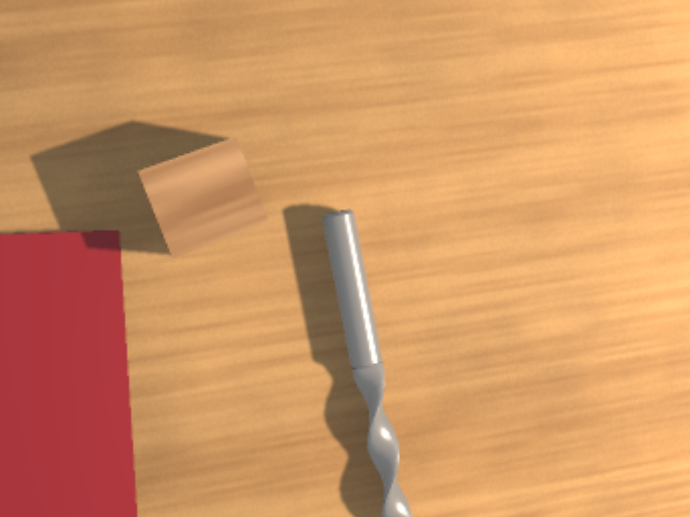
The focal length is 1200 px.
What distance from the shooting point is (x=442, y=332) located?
358 millimetres

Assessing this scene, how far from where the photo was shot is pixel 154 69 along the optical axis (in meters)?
0.340

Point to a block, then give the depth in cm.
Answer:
[202, 196], 32.7 cm

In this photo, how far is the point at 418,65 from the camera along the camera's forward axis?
35.2 cm

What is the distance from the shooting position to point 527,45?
35.7 centimetres

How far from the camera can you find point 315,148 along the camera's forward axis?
348 millimetres

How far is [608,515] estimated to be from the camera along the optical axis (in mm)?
371

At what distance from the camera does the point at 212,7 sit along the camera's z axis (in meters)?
0.341

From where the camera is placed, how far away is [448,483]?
1.186ft
